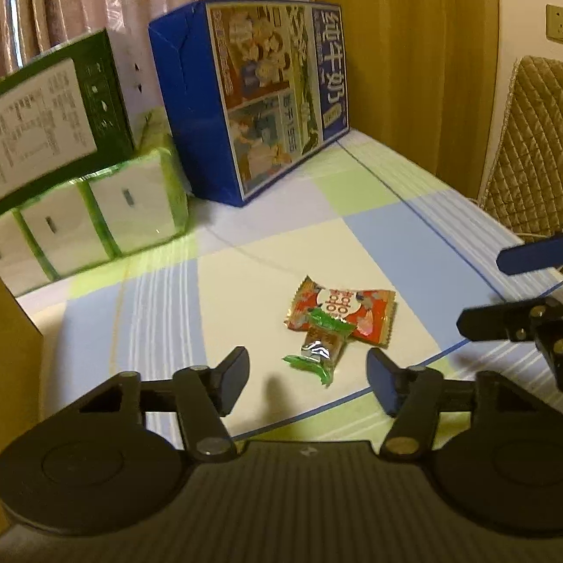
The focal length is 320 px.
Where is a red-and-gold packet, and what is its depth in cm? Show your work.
Pixel: (368, 309)
Edge pixels: (292, 301), (391, 319)
Size in the image = sqrt((391 - 292)^2 + (319 - 301)^2) = 101 px
Real size ≈ 6.8 cm
Distance = focal length * real size / size in the image = 320 * 6.8 / 101 = 21.5 cm
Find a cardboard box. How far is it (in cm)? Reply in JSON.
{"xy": [253, 77], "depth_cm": 28.6}
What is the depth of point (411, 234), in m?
0.290
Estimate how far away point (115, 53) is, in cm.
19.2
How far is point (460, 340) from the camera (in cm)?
20.0
